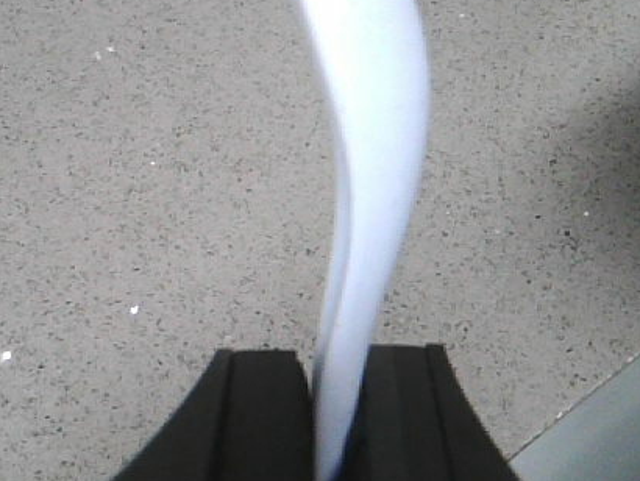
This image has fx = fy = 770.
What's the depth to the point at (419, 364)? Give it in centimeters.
The point at (419, 364) sits about 10.4 cm away.
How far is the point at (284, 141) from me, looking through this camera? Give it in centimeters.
Estimated at 40.6 cm.
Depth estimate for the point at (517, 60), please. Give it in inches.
Maybe 16.9 in.
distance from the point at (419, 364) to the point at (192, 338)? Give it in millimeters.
Roughly 266 mm.
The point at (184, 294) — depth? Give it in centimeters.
Around 36.8 cm.
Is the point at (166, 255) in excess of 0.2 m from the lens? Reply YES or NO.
YES
